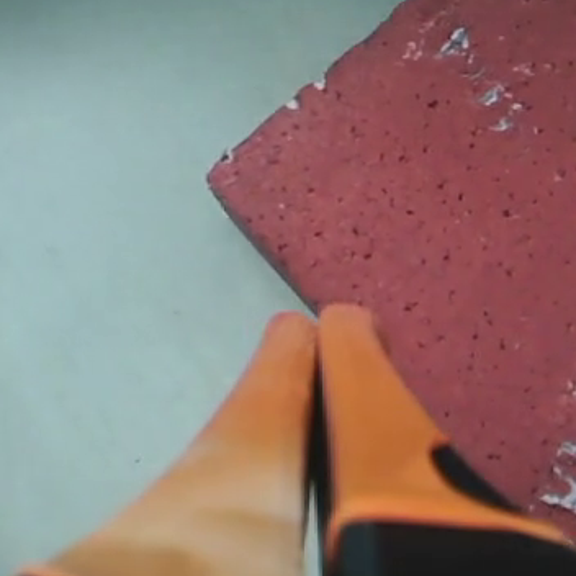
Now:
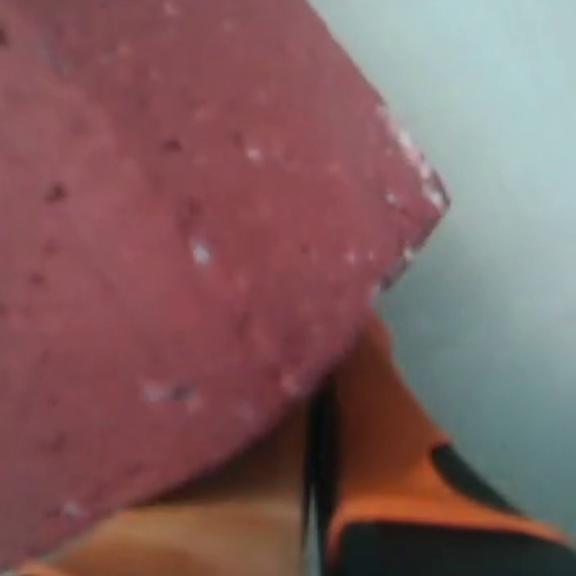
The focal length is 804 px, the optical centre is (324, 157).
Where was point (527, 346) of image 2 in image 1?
[161, 207]
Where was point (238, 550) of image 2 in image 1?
on the gripper
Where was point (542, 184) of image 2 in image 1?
[156, 99]
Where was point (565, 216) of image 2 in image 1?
[174, 117]
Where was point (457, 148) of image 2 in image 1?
[97, 86]
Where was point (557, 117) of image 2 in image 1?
[160, 57]
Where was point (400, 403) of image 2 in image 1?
on the gripper
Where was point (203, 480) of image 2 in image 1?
on the gripper
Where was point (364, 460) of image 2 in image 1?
on the gripper
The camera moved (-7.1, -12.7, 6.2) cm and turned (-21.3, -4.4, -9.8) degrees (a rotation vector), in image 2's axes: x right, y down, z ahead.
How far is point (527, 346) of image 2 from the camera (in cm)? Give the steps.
In image 1: (161, 207)
Lens distortion: small
Corrected for the turn = (161, 207) rotated by (21.3, 4.4, 9.8) degrees = (238, -123)
Disparity in y = -123 − 346 = -469 px
Pixels from centre = -123 − 157 = -280 px
Depth = (focal length × move down − pixels from centre × move ahead) / disparity = (804 × (-12.7) − (-280) × 6.2) / (-469) = (-10210.8 − (-1736)) / (-469) = -8474.8 / (-469) = 18.1 cm
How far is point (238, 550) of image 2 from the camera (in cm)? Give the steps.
In image 1: it moves with the camera, so can't triangulate
Depth ≈ 6.2 cm
